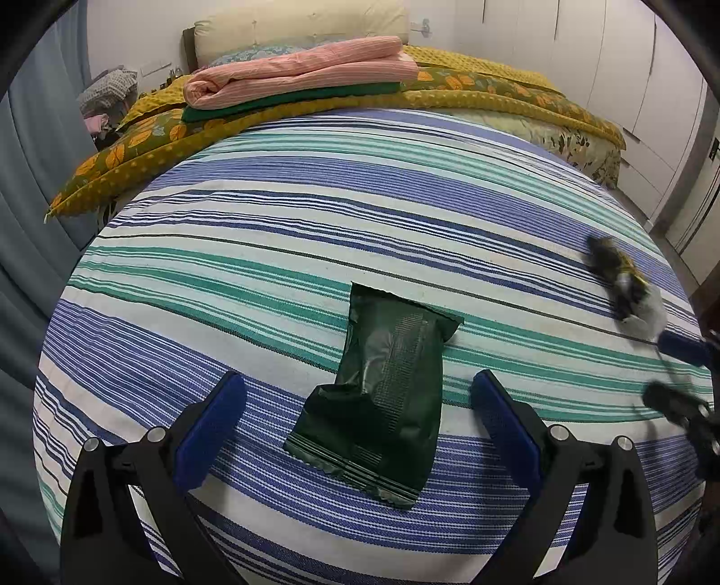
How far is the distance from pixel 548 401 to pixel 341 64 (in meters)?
0.432

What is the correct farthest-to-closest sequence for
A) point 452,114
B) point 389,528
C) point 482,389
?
point 452,114 → point 482,389 → point 389,528

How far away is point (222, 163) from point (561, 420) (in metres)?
0.354

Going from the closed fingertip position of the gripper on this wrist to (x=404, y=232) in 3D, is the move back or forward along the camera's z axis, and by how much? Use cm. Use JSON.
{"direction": "forward", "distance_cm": 4.1}

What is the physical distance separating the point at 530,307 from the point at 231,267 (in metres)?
0.179

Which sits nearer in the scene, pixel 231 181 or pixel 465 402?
pixel 465 402

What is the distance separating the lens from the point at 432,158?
0.239 m

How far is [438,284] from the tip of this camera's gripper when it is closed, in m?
0.064

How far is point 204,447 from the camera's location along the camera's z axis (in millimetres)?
70

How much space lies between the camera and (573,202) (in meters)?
0.217

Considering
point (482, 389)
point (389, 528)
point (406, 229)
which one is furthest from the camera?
point (406, 229)

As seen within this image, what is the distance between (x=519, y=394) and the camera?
10.9cm

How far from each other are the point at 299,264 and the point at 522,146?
358 mm

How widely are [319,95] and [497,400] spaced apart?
415 millimetres

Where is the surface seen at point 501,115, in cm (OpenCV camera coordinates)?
(31.9, -41.4, 44.9)

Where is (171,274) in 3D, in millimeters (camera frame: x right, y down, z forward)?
(-124, -18, 152)

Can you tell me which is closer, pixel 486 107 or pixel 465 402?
pixel 465 402

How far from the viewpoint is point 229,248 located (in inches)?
6.47

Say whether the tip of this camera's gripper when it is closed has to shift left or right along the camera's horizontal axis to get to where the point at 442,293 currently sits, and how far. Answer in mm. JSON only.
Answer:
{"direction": "right", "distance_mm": 45}

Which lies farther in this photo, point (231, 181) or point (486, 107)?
point (486, 107)

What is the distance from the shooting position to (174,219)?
0.188 meters

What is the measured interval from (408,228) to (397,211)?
19mm

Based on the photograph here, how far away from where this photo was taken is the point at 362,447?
3.60 inches

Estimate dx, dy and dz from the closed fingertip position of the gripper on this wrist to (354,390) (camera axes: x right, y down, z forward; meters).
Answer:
(-0.001, -0.003, -0.036)

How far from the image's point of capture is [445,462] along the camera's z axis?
0.309 feet

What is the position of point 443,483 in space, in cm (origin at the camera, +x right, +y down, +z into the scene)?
(3.4, 7.3, 8.9)

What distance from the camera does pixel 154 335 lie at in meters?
0.125
